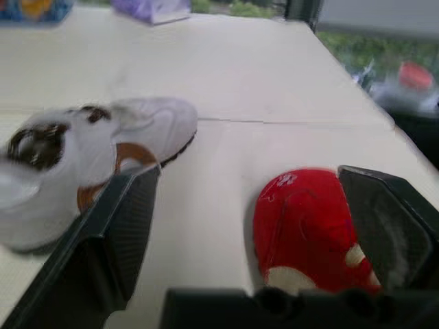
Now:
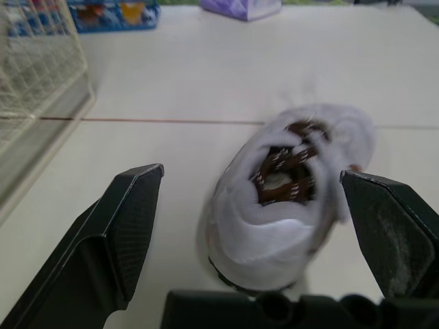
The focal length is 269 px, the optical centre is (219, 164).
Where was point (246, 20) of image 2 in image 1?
[152, 23]
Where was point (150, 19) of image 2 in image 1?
[57, 16]
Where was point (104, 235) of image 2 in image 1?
on the gripper
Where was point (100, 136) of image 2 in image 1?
out of view
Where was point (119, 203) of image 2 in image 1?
on the gripper
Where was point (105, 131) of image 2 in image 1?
out of view
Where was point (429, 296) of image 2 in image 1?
on the gripper
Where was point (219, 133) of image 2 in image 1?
hidden
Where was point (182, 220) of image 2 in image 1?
out of view
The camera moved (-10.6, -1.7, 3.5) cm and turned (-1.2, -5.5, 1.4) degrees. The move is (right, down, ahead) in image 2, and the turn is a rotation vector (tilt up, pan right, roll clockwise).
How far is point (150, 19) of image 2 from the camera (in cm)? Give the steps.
Same point in image 1: (57, 16)
Lens distortion: small
Without the rotation = (57, 16) rotated by (1.2, 5.5, -1.4) degrees = (85, 20)
Parallax in x = 85 - 150 = -65 px
Pixels from centre = 85 - 219 = -134 px
Depth = (focal length * move right - pixels from centre * move ahead) / parallax = (269 * (-10.6) - (-134) * 3.5) / (-65) = (-2851.4 - (-469)) / (-65) = -2382.4 / (-65) = 36.7 cm
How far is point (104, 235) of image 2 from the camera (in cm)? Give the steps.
Same point in image 1: it moves with the camera, so can't triangulate
Depth by eye: about 5.9 cm
